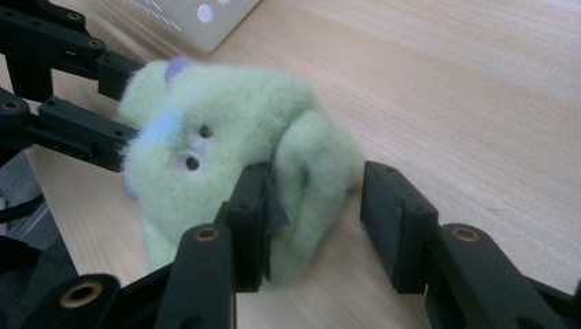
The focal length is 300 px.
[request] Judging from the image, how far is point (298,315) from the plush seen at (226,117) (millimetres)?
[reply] 76
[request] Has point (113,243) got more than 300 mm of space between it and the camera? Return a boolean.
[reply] false
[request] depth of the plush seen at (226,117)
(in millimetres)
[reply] 90
